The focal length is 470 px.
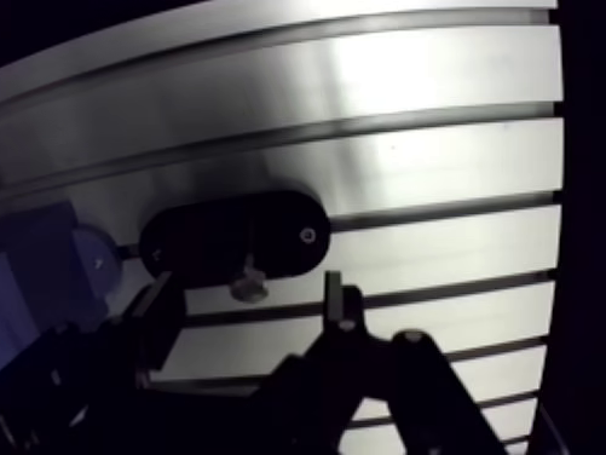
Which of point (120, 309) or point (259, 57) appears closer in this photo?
point (259, 57)

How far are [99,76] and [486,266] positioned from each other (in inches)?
9.39

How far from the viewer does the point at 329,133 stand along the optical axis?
0.230 meters

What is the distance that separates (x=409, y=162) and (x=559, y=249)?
11.2 centimetres

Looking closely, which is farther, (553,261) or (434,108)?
(553,261)

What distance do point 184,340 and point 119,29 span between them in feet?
0.606

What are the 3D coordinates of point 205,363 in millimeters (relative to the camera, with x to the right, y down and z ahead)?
(-63, 86, 282)

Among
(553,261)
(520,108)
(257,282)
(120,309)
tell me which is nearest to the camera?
(257,282)

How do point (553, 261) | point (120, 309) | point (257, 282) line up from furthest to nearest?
1. point (120, 309)
2. point (553, 261)
3. point (257, 282)

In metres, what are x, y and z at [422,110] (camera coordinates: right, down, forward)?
(0.058, -0.058, 0.219)

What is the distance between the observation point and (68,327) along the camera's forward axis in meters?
0.132

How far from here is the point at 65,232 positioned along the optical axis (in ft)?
0.771

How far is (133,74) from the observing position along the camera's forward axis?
0.727 ft

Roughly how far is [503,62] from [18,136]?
26.7 cm

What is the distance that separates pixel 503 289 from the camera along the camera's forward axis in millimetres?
254

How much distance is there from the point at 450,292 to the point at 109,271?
0.198m

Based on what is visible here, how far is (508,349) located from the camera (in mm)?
273

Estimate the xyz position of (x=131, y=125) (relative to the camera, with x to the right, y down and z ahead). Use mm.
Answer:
(-90, -53, 226)

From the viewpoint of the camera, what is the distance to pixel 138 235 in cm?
24.9

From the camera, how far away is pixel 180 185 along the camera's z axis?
0.238m

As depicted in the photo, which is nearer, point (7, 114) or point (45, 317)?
point (45, 317)

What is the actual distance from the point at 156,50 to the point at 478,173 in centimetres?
17.5

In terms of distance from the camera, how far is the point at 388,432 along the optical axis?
301mm
